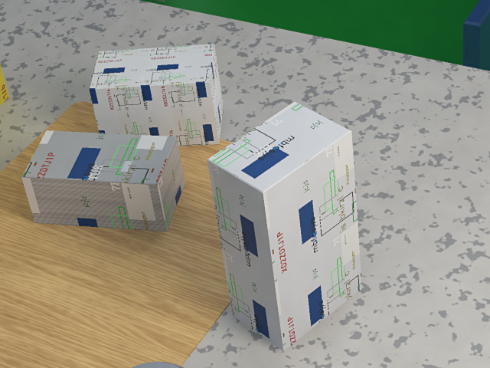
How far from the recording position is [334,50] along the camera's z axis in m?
1.32

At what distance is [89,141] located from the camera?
3.758 feet

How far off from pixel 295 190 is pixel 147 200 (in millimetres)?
222

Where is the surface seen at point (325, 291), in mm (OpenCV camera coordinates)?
(66, 87, 1005)

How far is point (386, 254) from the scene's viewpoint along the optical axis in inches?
42.25

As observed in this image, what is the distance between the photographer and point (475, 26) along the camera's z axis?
2.18 m

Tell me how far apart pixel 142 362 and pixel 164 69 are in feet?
1.03

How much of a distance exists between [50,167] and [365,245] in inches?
11.52

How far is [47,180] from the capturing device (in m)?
1.11

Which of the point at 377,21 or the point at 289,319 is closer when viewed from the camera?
the point at 289,319

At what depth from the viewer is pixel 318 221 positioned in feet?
3.14

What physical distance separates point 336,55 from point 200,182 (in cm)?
23.9

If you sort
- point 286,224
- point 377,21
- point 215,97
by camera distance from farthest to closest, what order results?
point 377,21 → point 215,97 → point 286,224

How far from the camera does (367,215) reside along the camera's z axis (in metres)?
1.11

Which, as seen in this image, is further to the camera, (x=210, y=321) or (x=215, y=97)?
(x=215, y=97)

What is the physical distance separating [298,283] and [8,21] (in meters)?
0.62

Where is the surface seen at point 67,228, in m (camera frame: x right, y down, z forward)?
(-0.163, 0.041, 1.142)

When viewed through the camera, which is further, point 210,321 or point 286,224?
point 210,321

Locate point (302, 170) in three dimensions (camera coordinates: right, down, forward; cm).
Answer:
(4.2, -1.0, 91.4)

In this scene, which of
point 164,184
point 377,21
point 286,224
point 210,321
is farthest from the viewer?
point 377,21

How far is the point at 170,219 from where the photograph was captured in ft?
3.71

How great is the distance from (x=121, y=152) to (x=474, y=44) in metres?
1.22

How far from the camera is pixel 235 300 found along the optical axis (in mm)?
1017
